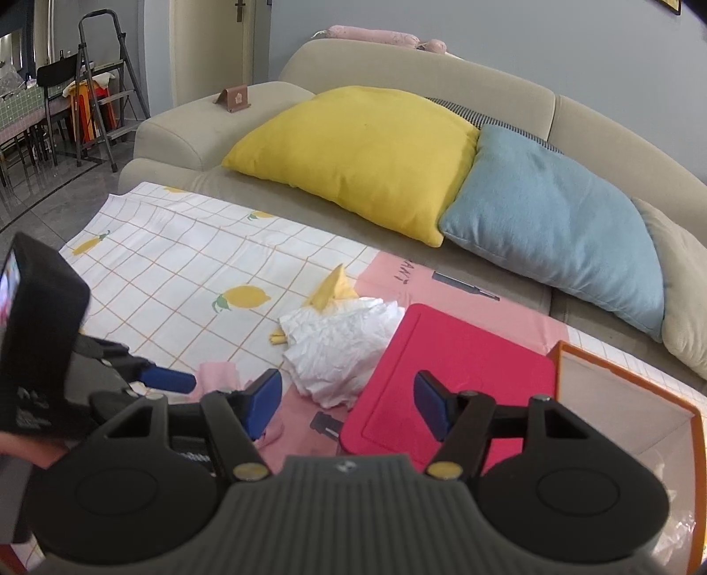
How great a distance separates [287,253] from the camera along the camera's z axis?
1.404 ft

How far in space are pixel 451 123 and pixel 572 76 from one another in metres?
0.745

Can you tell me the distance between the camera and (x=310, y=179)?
49.7 centimetres

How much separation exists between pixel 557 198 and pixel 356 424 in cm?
48.6

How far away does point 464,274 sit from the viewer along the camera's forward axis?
1.519 feet

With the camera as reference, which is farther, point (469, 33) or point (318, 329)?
point (469, 33)

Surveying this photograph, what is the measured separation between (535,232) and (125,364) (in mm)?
480

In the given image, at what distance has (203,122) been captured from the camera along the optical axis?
694 mm

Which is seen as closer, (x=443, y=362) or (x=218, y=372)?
(x=443, y=362)

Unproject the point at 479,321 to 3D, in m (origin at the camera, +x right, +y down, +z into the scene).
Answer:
(0.157, 0.028, 0.383)

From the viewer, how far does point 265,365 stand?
0.318 meters

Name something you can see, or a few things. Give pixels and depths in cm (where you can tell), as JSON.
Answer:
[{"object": "red box", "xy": [458, 367], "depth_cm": 19.6}, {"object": "orange-rimmed bin", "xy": [628, 410]}, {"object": "beige sofa", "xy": [442, 76], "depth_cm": 89.1}, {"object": "white cloth", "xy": [340, 348], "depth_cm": 29.0}, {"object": "pink cloth", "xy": [221, 375], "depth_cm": 28.6}]

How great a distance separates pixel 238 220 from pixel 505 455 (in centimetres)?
47.3

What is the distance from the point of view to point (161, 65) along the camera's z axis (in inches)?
60.44

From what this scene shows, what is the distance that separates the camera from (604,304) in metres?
0.392

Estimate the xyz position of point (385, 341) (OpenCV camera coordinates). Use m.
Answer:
(0.032, 0.039, 0.300)

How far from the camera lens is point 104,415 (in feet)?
0.383

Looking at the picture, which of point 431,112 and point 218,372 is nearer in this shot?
point 218,372
